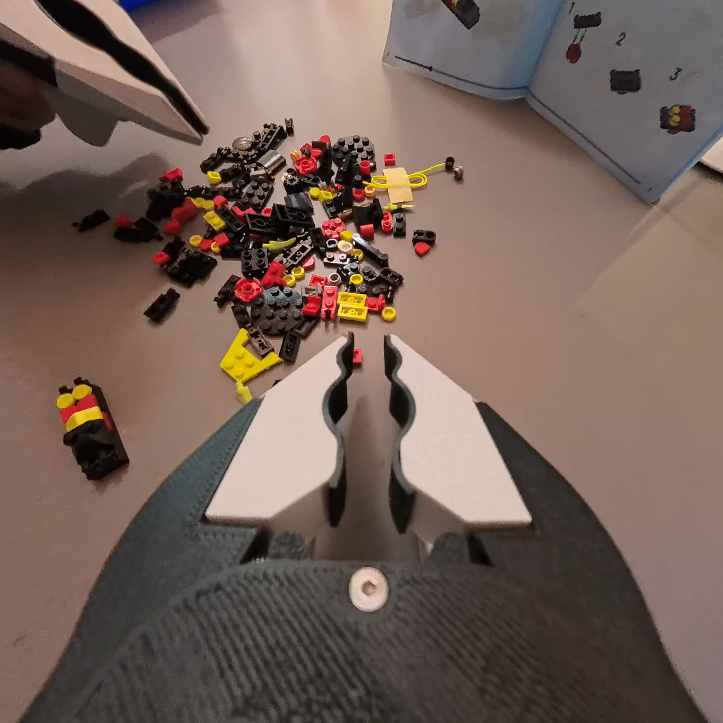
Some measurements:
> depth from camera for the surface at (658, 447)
0.148 meters
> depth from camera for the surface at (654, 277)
0.184 meters
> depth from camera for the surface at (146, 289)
0.206 meters
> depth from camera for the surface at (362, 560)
0.139 meters
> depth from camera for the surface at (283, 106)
0.273 meters
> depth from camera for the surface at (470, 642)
0.044 meters
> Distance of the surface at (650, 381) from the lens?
0.161 meters
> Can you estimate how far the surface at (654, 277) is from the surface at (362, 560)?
0.222 meters
